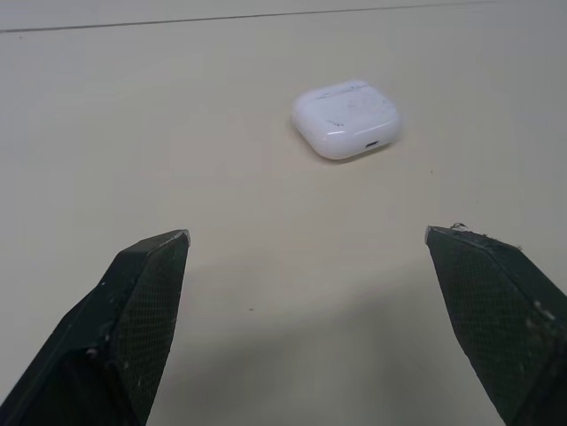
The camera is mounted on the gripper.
What's the depth of the case @ (346, 118) in this frame? No need to be exact. Tell me briefly.
Answer: Close to 7 inches.
Could a parallel gripper set to 1 inch close around the case @ (346, 118)?
Answer: No.
